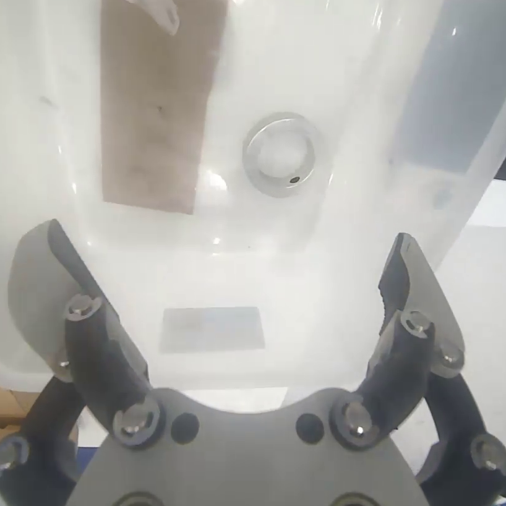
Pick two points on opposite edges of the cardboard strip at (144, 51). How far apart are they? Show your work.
True size ≈ 6.4 cm
Opposite edges: (99, 49), (219, 55)
Size in the image = √((219 - 99)² + (55 - 49)²) = 120 px
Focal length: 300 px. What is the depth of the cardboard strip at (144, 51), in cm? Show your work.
Distance = focal length × true size / size in the image = 300 × 6.4 / 120 = 16.0 cm
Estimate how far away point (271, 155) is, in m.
0.194
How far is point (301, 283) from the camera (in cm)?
25.5
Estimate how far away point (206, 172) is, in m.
0.197
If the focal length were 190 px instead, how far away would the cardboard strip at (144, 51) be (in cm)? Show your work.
Distance = focal length × true size / size in the image = 190 × 6.4 / 120 = 10.1 cm
